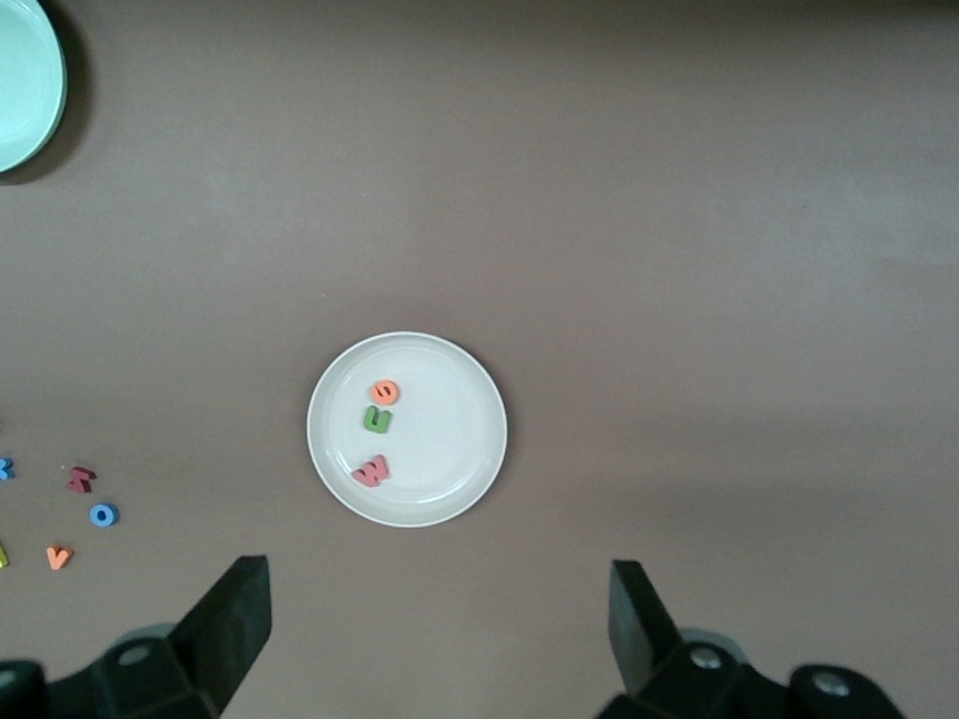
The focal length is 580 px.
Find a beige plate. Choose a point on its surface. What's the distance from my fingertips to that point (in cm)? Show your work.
Where the fingertips would meet: at (445, 572), depth ≈ 16.4 cm
Beige plate: at (450, 420), depth ≈ 59.0 cm
Forward = object depth - fingertip depth = 59.0 - 16.4 = 42.6 cm
Right of the fingertips ≈ -2.3 cm
Down from the fingertips ≈ 0.0 cm
Straight-line distance = sqrt(forward^2 + right^2 + down^2) = sqrt(42.6^2 + (-2.3)^2 + 0.0^2) = 42.7 cm
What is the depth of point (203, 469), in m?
0.61
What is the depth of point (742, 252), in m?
0.56
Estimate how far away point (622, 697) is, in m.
0.09
